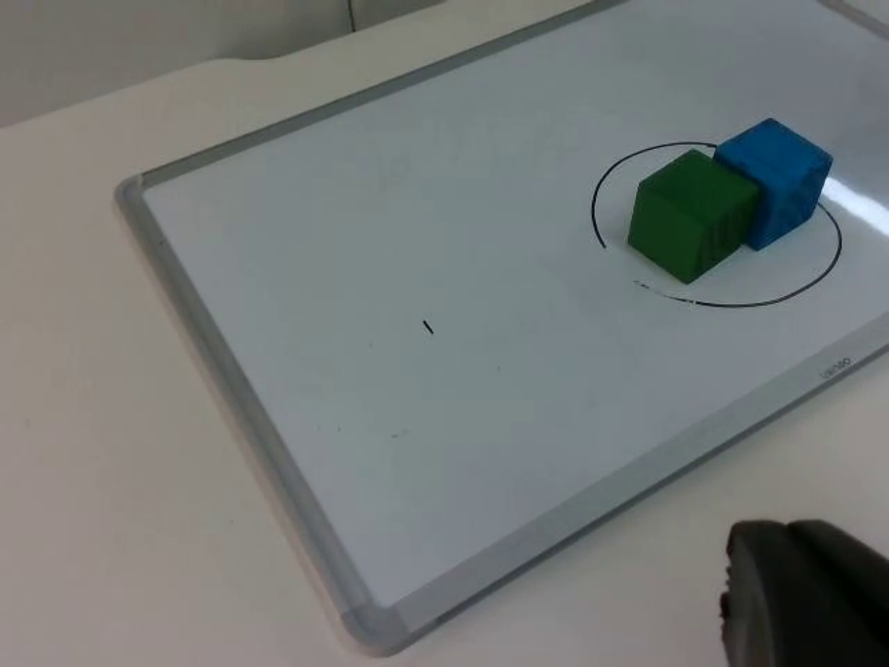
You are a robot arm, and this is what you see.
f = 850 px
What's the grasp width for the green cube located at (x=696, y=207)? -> Approx. 7.3 cm
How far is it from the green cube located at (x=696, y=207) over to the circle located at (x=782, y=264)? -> Approx. 7.9 cm
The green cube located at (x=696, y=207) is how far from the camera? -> Approx. 48.4 cm
